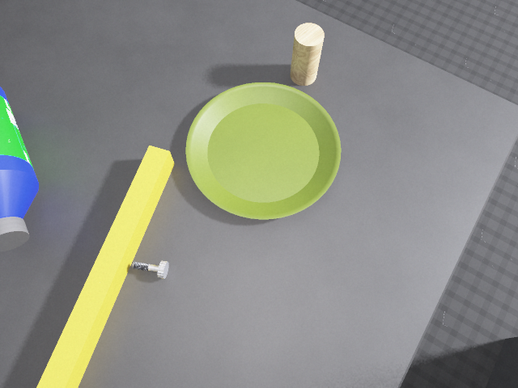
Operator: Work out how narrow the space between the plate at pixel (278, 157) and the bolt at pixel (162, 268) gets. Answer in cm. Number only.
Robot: 6
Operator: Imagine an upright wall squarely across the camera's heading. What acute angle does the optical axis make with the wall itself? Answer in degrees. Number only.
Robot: 22
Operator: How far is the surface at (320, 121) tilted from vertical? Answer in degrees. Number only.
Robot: 62
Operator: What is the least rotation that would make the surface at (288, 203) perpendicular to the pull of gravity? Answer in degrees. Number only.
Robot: 27
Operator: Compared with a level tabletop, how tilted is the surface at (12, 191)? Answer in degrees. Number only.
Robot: 62
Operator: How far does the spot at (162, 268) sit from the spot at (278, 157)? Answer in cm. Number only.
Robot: 14
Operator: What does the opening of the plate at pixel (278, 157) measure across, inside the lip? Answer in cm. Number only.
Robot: 13
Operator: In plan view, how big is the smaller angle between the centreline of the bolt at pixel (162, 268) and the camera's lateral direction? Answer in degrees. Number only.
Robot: 9
